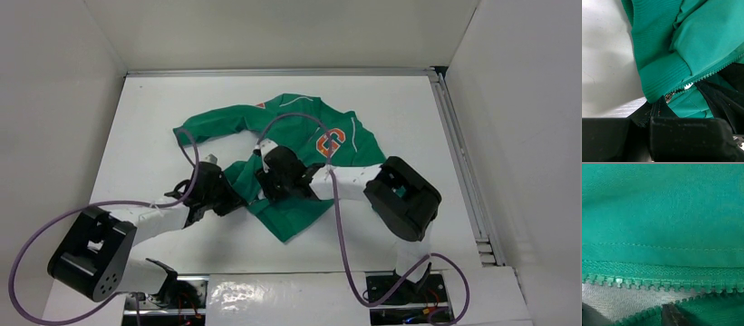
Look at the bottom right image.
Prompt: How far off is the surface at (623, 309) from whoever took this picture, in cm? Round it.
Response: 13 centimetres or so.

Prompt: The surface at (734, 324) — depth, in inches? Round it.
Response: Its depth is about 5 inches.

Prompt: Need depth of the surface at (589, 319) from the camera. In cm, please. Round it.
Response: Roughly 14 centimetres.

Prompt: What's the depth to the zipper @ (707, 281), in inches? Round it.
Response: The zipper @ (707, 281) sits about 5 inches away.

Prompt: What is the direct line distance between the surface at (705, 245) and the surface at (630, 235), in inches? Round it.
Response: 1 inch or so.

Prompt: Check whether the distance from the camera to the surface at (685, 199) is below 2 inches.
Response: No.

